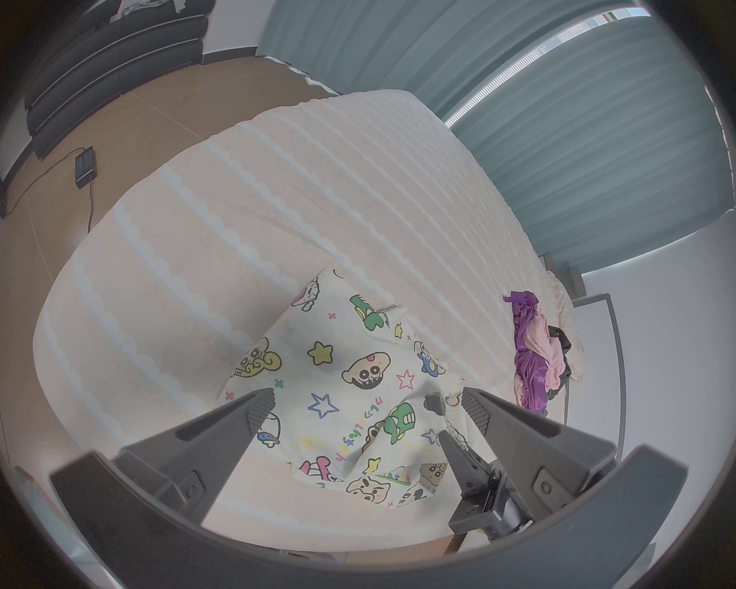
Please report the distance between the lens and the spot at pixel (459, 259).
[a] 429 millimetres [b] 1664 millimetres [c] 845 millimetres [d] 218 millimetres

a

What distance separates the spot at pixel (490, 375) from the camera?
[a] 829 millimetres [b] 1765 millimetres [c] 390 millimetres [d] 183 millimetres

c

Estimate how far from the lens the spot at pixel (239, 386) is.
[a] 133 millimetres [b] 207 millimetres [c] 86 millimetres

a

Report the depth value at the spot at pixel (390, 155).
[a] 777 millimetres [b] 109 millimetres [c] 404 millimetres [d] 210 millimetres

c

Check if the spot at pixel (347, 206) is closer to camera than the spot at pixel (193, 205).
[a] Yes [b] No

b

